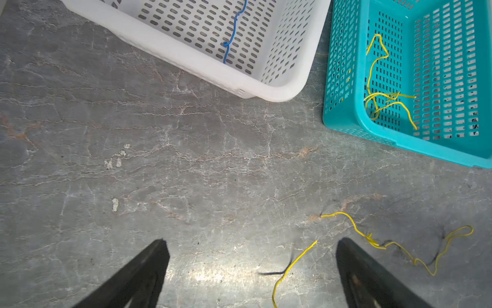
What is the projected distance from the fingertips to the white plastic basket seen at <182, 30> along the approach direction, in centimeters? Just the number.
23.4
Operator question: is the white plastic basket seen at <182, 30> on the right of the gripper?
Nope
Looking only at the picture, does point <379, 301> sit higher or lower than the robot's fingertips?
Lower
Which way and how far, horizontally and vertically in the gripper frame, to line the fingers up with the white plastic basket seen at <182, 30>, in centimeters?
left by 9.3 / up by 12.2
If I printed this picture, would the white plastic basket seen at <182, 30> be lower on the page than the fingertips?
Nope
